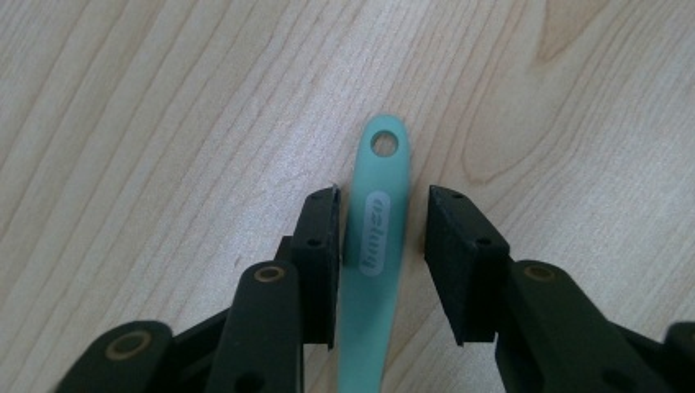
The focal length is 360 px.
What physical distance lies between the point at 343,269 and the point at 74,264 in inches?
3.60

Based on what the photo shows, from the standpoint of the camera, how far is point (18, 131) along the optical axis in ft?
0.376

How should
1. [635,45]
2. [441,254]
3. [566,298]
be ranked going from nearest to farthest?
[566,298]
[441,254]
[635,45]

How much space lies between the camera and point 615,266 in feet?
0.360

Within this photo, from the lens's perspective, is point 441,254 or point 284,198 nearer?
point 441,254

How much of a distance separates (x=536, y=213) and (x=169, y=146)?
0.117 m

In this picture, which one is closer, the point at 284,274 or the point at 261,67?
the point at 284,274

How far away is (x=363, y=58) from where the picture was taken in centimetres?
10.9

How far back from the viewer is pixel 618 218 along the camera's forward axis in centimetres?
10.9

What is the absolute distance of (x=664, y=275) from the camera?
10.9cm

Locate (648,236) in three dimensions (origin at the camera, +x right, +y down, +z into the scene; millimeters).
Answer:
(93, 12, 109)

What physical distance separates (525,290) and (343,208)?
60 mm

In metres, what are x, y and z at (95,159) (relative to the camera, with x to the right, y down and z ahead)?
(-0.081, -0.012, 0.114)

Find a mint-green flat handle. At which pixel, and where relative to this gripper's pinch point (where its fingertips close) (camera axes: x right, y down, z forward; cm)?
(376, 252), offset (-0.2, 0.8, -1.3)

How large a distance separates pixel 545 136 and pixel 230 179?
3.88 inches

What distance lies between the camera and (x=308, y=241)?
7.3 centimetres

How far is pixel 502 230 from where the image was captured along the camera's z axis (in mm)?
111

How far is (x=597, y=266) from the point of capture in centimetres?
11.0
